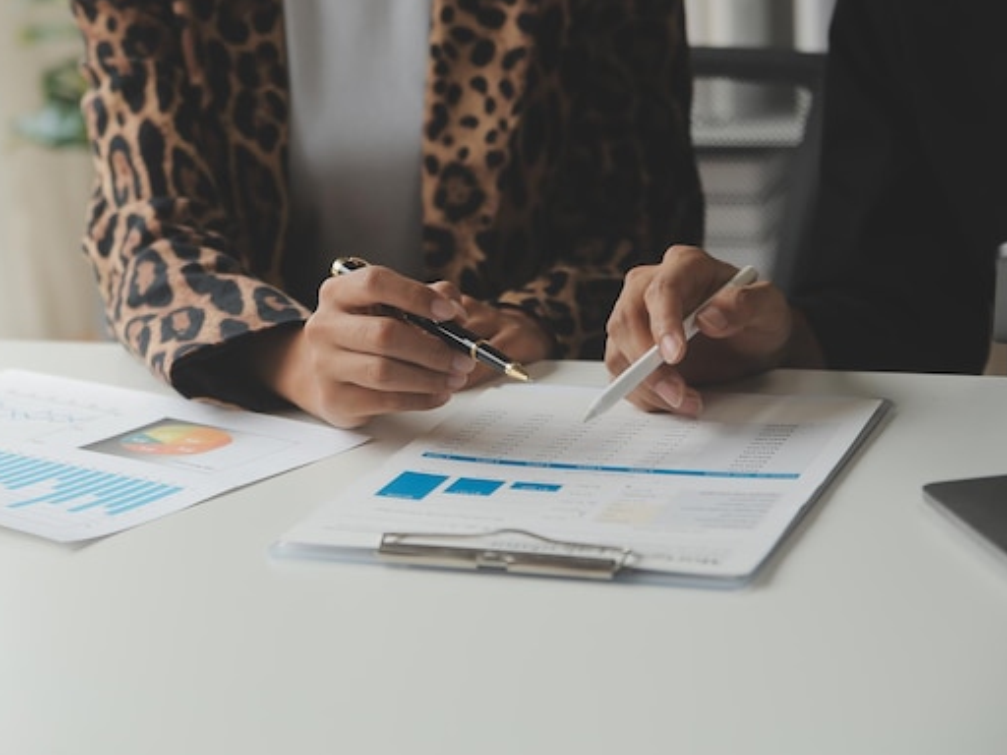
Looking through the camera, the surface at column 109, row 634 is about 1.09 meters away.
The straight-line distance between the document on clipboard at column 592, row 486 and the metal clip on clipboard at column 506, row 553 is 0.10 meters.
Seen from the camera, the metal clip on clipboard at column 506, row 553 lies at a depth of 1.13 meters.
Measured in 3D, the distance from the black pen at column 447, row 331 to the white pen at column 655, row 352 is 0.11 meters.
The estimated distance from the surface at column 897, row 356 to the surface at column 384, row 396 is 0.39 meters.
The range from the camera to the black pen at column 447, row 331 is 1.33 meters.
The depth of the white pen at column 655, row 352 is 1.30 meters.
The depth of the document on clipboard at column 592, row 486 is 1.21 meters.
